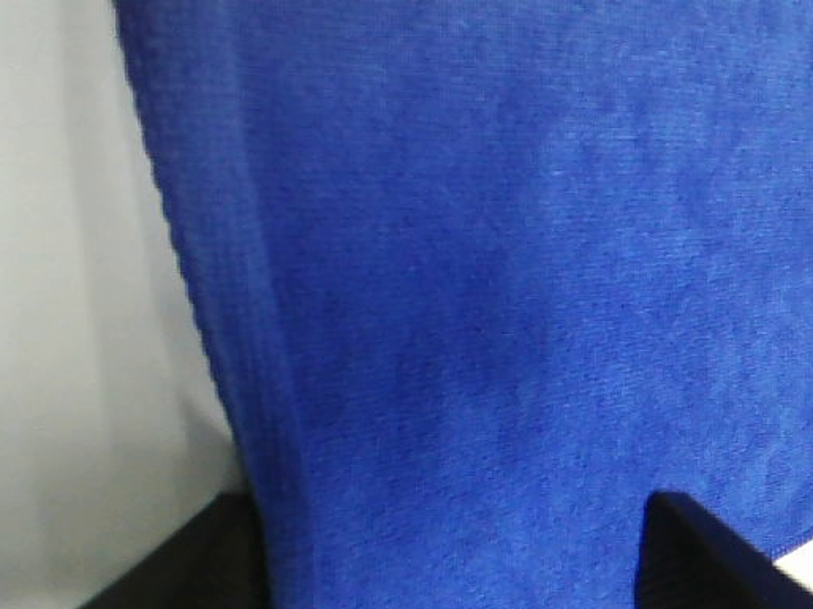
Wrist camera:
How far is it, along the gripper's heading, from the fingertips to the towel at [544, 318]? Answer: 3.9 cm
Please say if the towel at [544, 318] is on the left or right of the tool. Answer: right
